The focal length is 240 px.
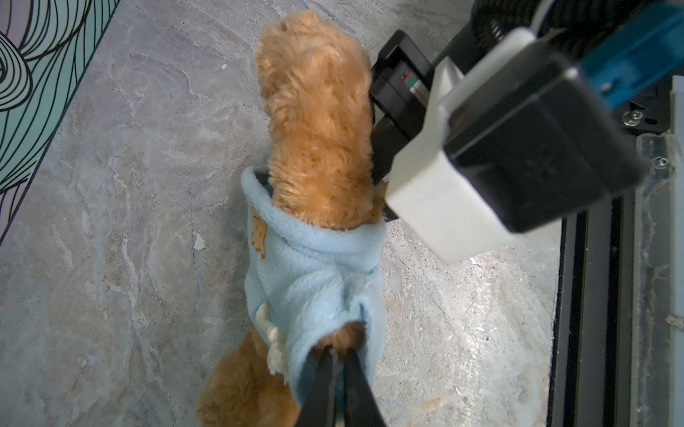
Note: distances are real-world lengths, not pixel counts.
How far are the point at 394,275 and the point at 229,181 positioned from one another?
23.4 centimetres

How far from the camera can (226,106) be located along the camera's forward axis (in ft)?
1.122

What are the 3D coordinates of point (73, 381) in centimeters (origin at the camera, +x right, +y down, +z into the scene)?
(-31.8, 18.3, 28.9)

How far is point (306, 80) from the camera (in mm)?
109

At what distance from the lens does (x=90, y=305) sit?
307 mm

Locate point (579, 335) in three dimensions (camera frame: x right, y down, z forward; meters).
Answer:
(0.229, 0.101, 0.225)

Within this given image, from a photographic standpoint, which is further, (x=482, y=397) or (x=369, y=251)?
(x=482, y=397)

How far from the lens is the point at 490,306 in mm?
242

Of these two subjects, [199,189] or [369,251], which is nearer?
[369,251]

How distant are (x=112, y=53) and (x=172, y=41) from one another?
11.1 centimetres

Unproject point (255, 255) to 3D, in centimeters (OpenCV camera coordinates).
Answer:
(-5.1, 2.1, 15.1)

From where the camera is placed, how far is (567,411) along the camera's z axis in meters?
0.215

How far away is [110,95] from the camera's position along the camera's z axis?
38.1 cm

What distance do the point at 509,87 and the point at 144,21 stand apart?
583mm

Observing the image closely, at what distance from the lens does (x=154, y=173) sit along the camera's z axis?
1.101 feet

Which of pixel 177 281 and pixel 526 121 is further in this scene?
pixel 177 281

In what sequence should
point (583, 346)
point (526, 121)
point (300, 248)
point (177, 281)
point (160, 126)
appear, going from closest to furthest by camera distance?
point (526, 121)
point (300, 248)
point (583, 346)
point (177, 281)
point (160, 126)

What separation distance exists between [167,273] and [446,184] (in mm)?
346

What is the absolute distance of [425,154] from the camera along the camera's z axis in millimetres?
66

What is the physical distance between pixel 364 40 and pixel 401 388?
1.319 feet

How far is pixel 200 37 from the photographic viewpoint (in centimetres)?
37.9

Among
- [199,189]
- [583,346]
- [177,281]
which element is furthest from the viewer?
[199,189]

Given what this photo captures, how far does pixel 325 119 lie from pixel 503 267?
9.46 inches
